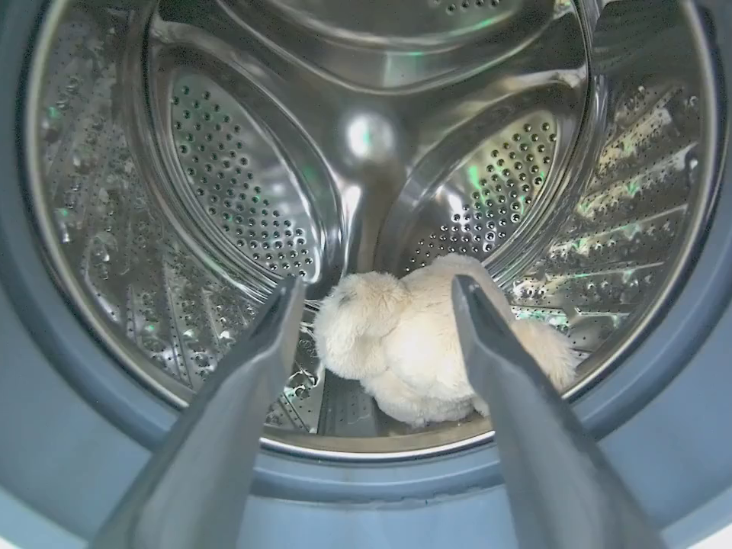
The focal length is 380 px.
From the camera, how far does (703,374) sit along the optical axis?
0.503ft

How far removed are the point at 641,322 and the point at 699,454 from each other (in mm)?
65

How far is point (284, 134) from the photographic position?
41.9 centimetres

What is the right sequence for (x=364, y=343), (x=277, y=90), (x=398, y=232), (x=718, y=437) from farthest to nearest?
(x=398, y=232) → (x=277, y=90) → (x=364, y=343) → (x=718, y=437)

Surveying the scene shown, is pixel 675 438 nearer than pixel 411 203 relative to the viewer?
Yes

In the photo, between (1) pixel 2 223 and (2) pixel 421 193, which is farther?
(2) pixel 421 193

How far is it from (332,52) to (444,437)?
1.217 feet

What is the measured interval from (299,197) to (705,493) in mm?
414

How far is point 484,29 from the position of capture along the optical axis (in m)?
0.37

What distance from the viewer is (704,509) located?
0.14m

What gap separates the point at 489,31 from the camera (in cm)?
36.9

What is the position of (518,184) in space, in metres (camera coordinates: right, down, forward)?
(0.189, -0.112, 0.456)

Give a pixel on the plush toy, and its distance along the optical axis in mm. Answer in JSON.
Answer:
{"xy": [402, 343], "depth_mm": 284}

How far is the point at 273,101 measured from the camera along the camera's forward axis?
402mm

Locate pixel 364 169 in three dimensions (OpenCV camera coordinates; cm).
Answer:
(-0.3, -12.3, 43.7)

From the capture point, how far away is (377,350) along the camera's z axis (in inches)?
11.63

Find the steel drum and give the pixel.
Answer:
(242,191)

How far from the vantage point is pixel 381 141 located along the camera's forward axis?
0.42m

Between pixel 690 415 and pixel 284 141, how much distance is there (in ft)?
1.36
